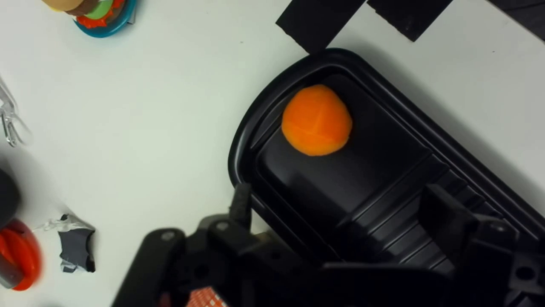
| the spot at (367, 122) depth (from camera) | 27.0 centimeters |
| deeper of the spot at (445, 65) and the spot at (71, 186) | the spot at (71, 186) |
| distance between the spot at (524, 190) and the toy at (317, 121) | 17.1 centimeters |
| the toy at (317, 121) range from camera | 24.2 centimeters |
